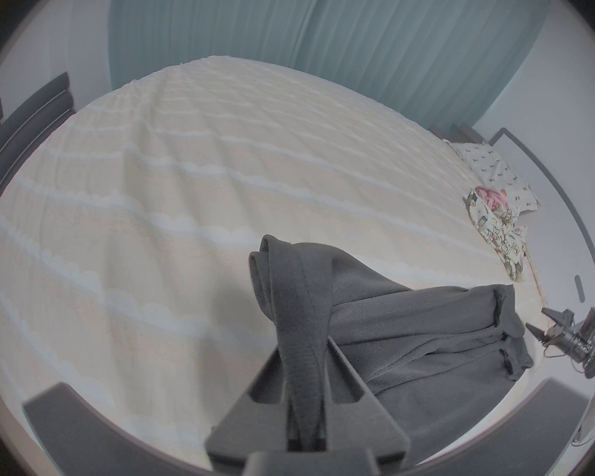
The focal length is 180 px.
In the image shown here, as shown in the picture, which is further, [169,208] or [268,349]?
[169,208]

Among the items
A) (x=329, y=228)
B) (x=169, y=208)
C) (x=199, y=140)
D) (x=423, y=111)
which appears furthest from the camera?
(x=423, y=111)

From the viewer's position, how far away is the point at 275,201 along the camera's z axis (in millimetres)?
180

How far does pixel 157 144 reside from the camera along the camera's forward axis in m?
0.178

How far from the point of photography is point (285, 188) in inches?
7.66

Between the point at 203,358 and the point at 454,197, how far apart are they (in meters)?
0.610

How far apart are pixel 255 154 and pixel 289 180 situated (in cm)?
6.2

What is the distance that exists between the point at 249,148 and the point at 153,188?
5.07 inches

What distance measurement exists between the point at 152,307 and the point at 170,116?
0.301m

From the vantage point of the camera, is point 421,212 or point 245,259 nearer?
point 245,259

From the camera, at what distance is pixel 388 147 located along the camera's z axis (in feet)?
1.256

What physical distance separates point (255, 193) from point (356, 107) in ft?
2.049

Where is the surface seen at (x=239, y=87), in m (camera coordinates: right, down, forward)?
(-0.154, -0.391, 0.364)

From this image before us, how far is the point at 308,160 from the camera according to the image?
23.9 cm

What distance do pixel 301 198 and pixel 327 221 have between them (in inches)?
1.51

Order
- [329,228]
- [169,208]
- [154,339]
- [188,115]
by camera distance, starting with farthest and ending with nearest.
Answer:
1. [188,115]
2. [329,228]
3. [169,208]
4. [154,339]

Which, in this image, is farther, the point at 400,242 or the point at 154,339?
the point at 400,242

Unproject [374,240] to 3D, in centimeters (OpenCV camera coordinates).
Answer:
(8.9, 0.3, 19.2)

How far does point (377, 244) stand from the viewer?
0.190m

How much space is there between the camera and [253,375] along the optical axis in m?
0.095

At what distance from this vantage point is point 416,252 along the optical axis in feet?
0.673

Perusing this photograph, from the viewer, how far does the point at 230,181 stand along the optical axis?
177 millimetres

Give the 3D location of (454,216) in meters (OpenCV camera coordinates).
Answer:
(0.360, -0.054, 0.317)
